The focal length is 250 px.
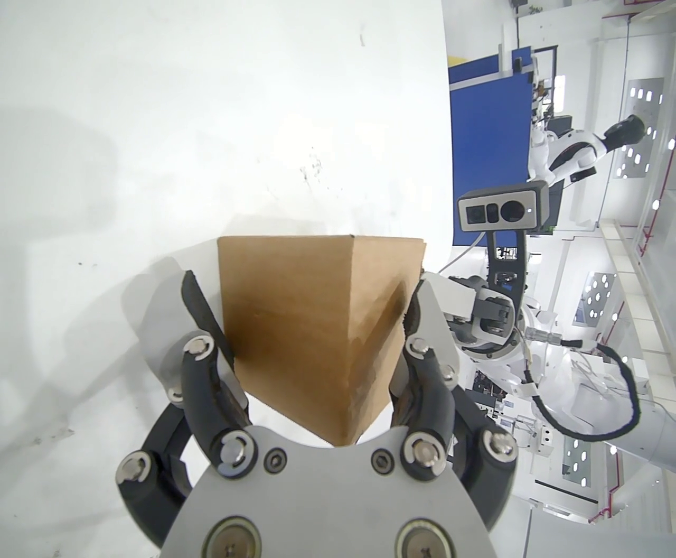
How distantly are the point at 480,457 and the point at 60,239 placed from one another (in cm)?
14.7

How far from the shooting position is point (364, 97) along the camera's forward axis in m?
0.216

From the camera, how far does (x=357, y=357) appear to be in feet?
0.292

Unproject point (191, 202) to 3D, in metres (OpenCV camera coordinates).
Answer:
(-0.063, -0.038, 0.113)

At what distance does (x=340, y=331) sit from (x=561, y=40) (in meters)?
7.451

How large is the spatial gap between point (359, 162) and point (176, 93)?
0.154 metres

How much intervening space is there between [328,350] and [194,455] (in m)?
0.112

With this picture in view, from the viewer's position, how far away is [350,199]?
21.8 cm

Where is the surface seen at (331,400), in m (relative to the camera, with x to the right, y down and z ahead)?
(0.001, 0.042, 0.093)

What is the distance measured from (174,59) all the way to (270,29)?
6.8 centimetres

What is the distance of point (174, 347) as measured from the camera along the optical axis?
84mm

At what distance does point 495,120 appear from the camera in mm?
790

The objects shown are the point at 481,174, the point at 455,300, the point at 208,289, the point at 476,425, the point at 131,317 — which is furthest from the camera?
the point at 481,174

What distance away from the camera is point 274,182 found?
0.490ft

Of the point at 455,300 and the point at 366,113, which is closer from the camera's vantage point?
the point at 455,300

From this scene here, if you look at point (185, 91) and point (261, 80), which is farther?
point (261, 80)

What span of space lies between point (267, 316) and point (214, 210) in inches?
2.37

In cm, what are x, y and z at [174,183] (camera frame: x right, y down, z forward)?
(-6.7, -4.4, 10.6)

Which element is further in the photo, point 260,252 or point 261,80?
point 261,80

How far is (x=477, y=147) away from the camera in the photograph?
86.0 cm

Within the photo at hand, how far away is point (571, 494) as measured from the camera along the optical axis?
406.1cm

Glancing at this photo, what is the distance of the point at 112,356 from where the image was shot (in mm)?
95

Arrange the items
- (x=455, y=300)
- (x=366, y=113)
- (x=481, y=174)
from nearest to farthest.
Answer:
(x=455, y=300) → (x=366, y=113) → (x=481, y=174)
